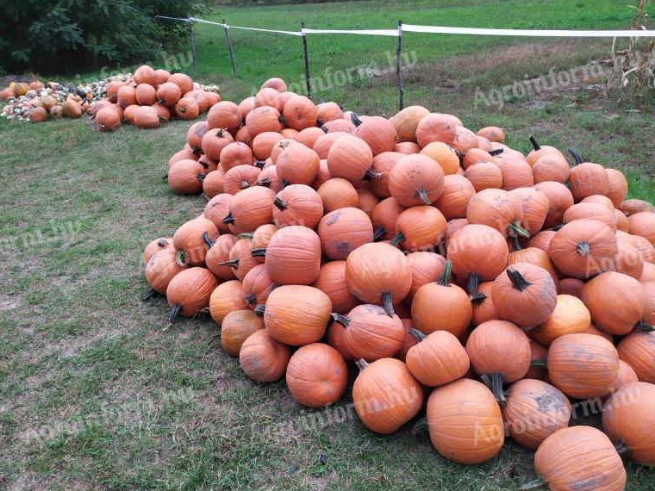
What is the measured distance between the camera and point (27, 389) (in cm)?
302

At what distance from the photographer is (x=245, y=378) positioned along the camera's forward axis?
119 inches

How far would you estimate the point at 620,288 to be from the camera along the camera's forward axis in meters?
2.65

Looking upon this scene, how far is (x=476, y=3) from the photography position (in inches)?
871

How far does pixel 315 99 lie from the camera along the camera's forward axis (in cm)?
923

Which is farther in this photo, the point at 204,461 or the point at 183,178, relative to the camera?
the point at 183,178

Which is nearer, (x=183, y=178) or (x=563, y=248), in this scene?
(x=563, y=248)

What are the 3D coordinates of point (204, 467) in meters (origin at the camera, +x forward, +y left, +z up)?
(2.42, 0.63, -1.15)

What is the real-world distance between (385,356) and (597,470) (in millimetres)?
1139

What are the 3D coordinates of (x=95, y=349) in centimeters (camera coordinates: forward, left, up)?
(333, 164, -74)

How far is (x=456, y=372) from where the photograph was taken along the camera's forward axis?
7.97 feet

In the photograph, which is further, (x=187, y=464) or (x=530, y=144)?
(x=530, y=144)

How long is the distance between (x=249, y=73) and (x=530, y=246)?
1126 centimetres

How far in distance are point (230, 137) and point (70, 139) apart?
479cm

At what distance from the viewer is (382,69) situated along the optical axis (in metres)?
11.6

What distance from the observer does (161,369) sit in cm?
311

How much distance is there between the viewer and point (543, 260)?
299cm

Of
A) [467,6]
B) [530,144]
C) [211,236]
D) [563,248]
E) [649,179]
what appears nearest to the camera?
[563,248]

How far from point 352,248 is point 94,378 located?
1.89 metres

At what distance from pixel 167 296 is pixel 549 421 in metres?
2.72

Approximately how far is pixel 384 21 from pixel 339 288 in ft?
65.8

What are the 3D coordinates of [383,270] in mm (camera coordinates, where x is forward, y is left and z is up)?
(2769, -335, -146)

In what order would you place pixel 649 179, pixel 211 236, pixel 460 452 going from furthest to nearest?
pixel 649 179, pixel 211 236, pixel 460 452
